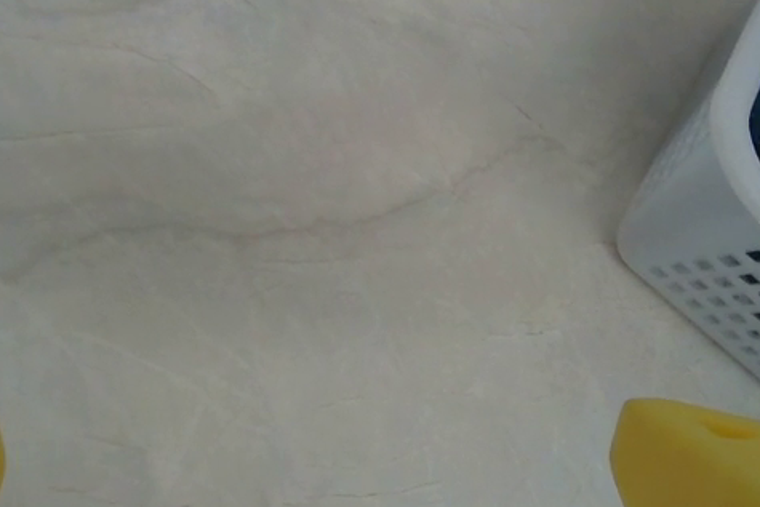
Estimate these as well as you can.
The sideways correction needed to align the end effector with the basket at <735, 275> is 169 mm to the right.
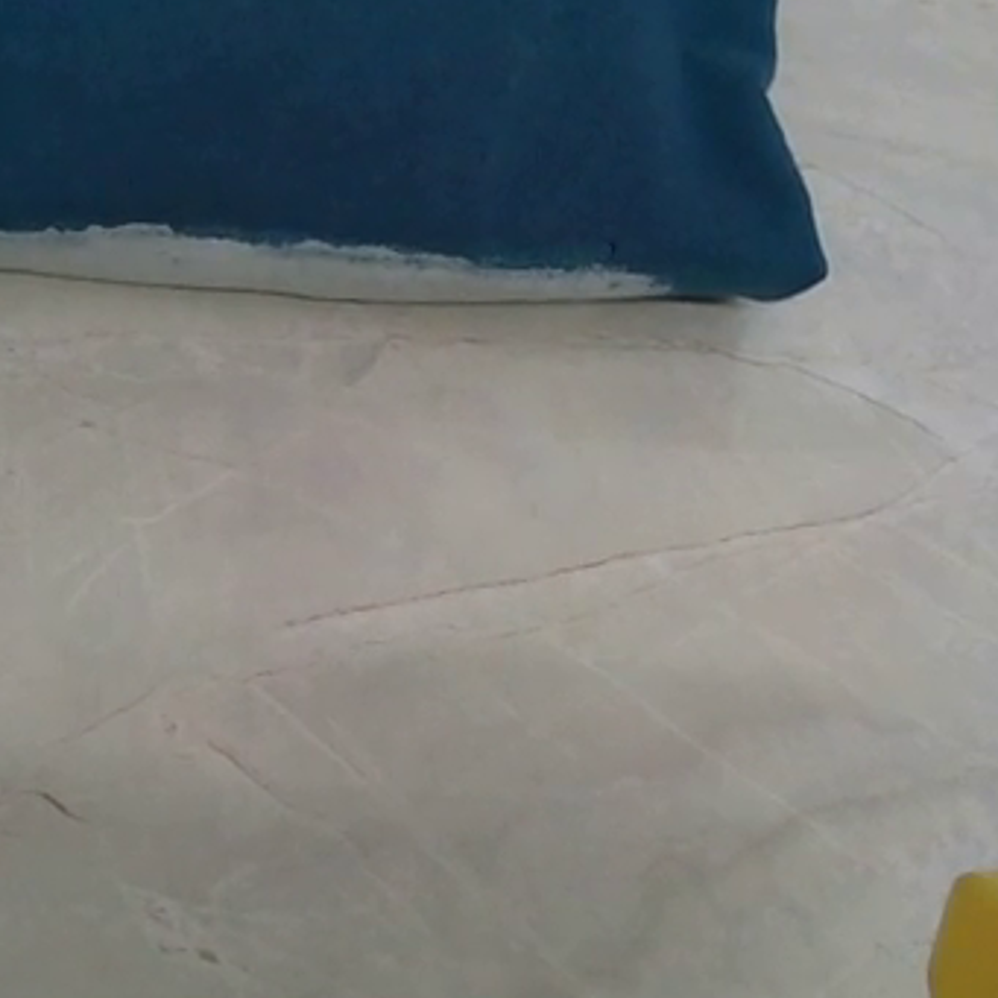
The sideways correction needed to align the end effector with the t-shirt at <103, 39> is 37 mm to the left.
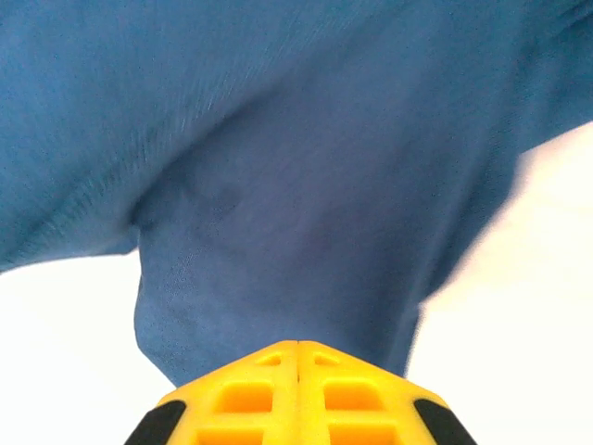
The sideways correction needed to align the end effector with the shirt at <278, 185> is 7 mm to the left.
